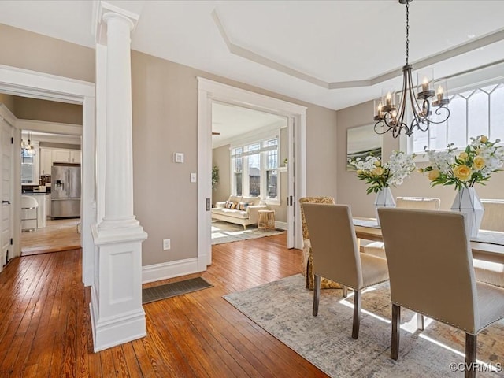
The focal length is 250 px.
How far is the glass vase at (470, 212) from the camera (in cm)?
173.7
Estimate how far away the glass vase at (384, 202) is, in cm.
229.3
